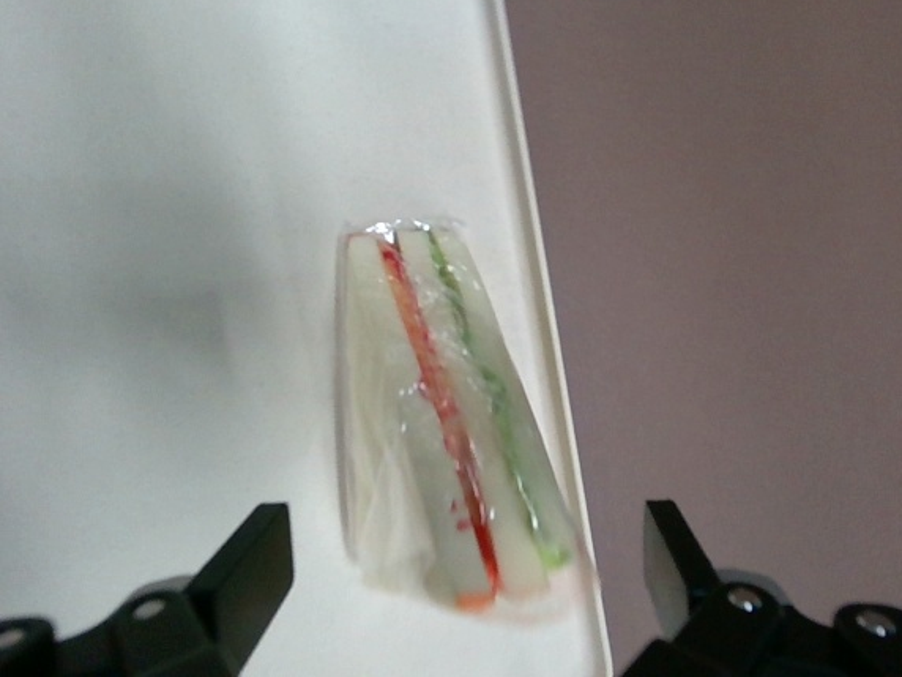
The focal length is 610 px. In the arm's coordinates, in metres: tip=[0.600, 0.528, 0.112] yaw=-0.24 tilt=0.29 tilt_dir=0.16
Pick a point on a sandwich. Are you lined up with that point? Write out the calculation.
Sandwich: pixel (450, 423)
Spot straight below the gripper: (436, 443)
Error right in the image ≈ 0.005 m
Error up in the image ≈ 0.006 m
Image right, in the arm's axes = (cos(yaw), sin(yaw)) = (cos(-0.24), sin(-0.24)) = (0.971, -0.238)
Image up, in the arm's axes = (-sin(yaw), cos(yaw)) = (0.238, 0.971)
Move = error right · image right + error up · image up = 0.005 · (0.971, -0.238) + 0.006 · (0.238, 0.971) = (0.006, 0.005) m
New position = tip + move = (0.600, 0.528) + (0.006, 0.005) = (0.606, 0.533) m
Length of the move = √(0.006² + 0.005²) = 0.008 m
Lined up (within 0.02 m)? 0.008 < 0.02, so yes
